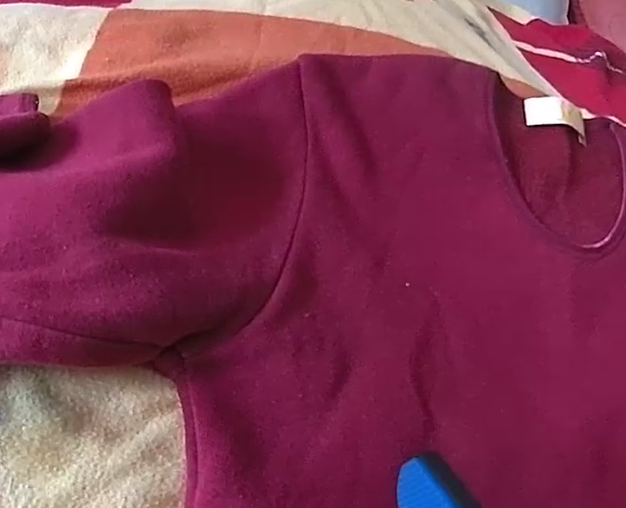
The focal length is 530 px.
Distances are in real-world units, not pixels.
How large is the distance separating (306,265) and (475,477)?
10.8cm

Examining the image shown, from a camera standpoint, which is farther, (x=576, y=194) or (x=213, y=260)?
(x=576, y=194)

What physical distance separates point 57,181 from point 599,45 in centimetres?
56.0

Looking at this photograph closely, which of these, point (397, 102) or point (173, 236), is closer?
point (173, 236)

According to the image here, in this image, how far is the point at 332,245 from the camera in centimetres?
22.7

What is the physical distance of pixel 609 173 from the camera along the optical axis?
292mm

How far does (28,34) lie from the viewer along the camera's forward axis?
281 mm

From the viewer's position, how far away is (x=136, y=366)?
18.4 cm

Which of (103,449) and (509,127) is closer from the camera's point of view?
(103,449)

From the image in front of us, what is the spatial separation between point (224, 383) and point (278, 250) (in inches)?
2.38

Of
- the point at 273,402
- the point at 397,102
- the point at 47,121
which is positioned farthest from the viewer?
the point at 397,102

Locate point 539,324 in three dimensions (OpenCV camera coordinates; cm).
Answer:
(11.2, 3.1, 24.0)

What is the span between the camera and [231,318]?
0.605 ft

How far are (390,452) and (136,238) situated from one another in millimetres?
118

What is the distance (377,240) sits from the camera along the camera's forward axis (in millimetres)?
242

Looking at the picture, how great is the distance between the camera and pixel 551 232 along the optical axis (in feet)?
0.88

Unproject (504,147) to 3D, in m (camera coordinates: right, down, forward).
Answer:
(0.109, -0.060, 0.280)

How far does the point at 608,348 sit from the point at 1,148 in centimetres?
30.0

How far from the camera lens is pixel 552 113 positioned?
0.947 ft

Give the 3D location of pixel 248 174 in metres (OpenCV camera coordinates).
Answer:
(-0.028, -0.036, 0.240)

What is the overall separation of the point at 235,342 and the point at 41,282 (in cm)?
7.0

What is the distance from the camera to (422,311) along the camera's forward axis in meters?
0.23

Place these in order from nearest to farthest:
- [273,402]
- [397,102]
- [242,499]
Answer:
1. [242,499]
2. [273,402]
3. [397,102]
